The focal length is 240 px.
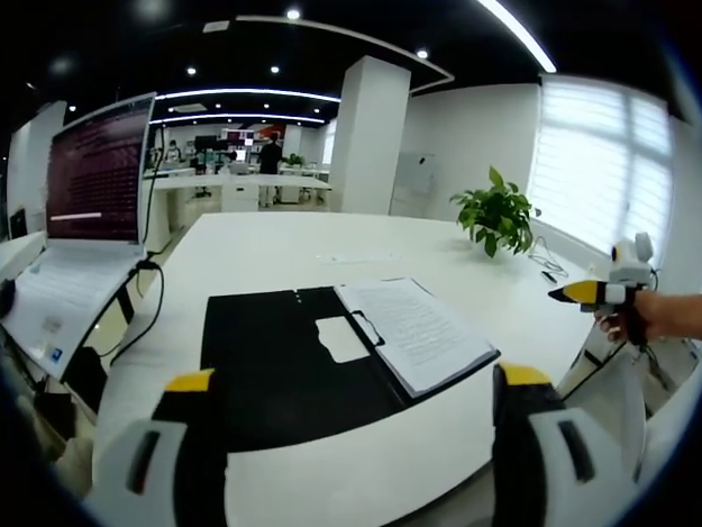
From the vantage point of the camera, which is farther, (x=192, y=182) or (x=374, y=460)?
(x=192, y=182)

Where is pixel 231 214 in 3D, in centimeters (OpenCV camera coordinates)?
(-56.0, -23.2, 99.5)

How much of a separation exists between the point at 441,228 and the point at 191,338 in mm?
1297

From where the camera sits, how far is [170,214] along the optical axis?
8.016ft

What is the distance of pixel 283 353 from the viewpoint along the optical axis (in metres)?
0.324

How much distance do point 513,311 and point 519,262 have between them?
1.970 feet

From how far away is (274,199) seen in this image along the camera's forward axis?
4.794 metres

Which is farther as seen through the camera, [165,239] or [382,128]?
[382,128]

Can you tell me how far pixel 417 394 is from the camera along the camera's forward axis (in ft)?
0.898

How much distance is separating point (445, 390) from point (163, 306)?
0.520 m

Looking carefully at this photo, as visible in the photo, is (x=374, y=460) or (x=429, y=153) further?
(x=429, y=153)

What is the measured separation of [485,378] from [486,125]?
318.1 centimetres

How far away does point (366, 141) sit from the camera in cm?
268.7

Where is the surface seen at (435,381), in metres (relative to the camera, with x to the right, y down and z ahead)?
(0.119, 0.167, 0.290)

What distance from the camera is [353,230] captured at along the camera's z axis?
0.958 m

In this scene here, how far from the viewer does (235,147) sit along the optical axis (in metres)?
4.131

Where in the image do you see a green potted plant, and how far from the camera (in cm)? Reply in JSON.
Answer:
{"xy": [497, 214], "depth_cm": 81.0}

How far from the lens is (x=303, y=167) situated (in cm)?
533.7
